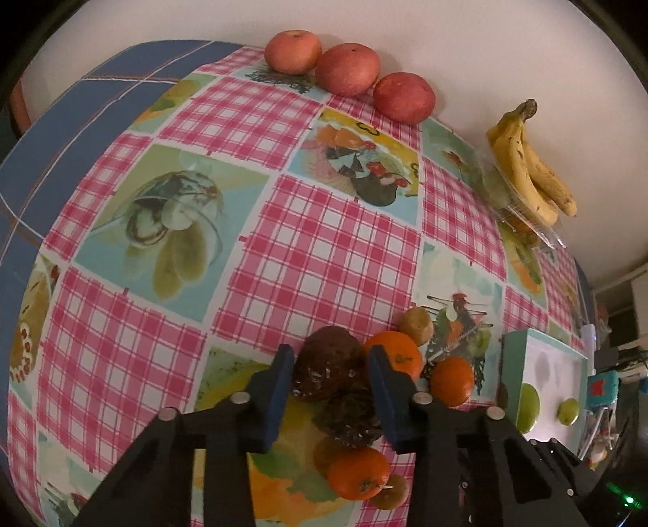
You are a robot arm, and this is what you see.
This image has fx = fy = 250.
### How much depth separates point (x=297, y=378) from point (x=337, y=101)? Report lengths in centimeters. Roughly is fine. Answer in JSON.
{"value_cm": 11}

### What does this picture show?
It shows my black gripper over a table with a patterned cloth, where various fruits are laid out, some loose and some in containers.

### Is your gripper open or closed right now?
My gripper is open.

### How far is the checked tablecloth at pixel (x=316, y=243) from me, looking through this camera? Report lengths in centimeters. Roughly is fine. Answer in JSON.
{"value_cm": 17}

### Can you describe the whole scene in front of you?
I'm looking at a table covered with a red-and-white checked cloth printed with fruit and vegetable pictures, with a blue striped cloth along one side. Three reddish fruits sit near the wall, bananas rest in a clear container, and a pale green-edged tray holds two green fruits. Close to my black gripper is a cluster of orange fruits, small brownish fruits and dark, wrinkled items.

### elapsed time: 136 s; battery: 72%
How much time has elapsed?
136 seconds

